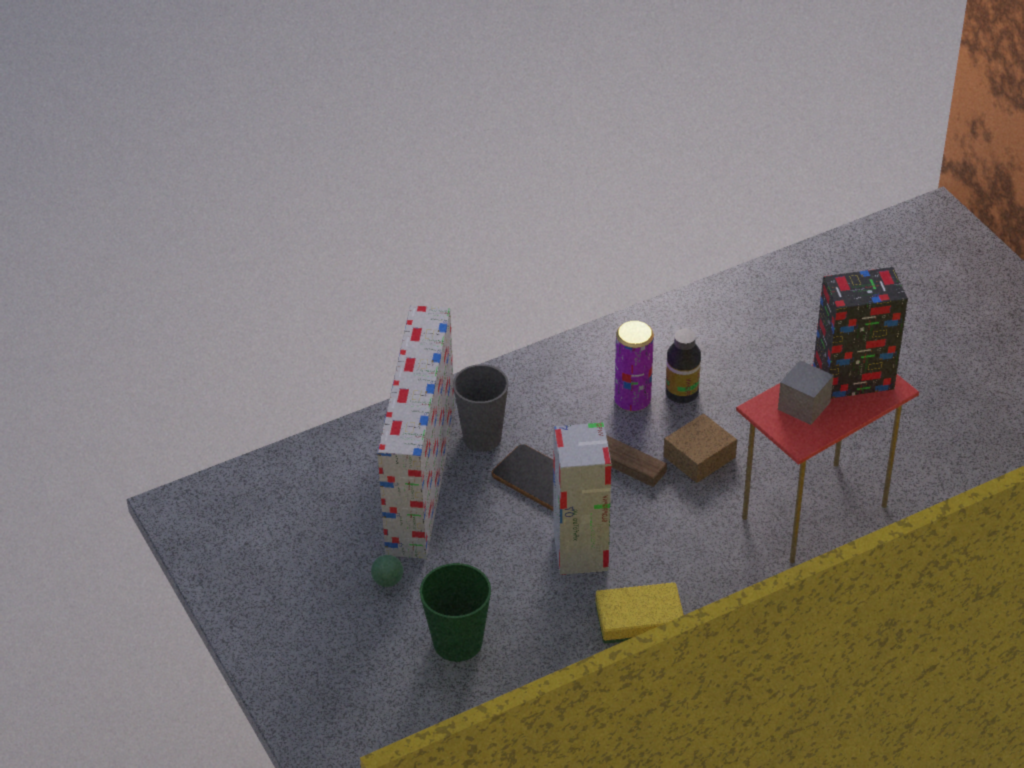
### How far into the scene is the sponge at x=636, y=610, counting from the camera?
2.94 metres.

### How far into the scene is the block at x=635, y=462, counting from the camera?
3.14 metres.

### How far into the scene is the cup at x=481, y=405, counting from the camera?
3.10 metres.

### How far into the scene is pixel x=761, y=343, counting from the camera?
3.33 metres.

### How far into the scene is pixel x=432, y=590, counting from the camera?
2.90 metres.

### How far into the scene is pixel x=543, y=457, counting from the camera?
3.16 metres.

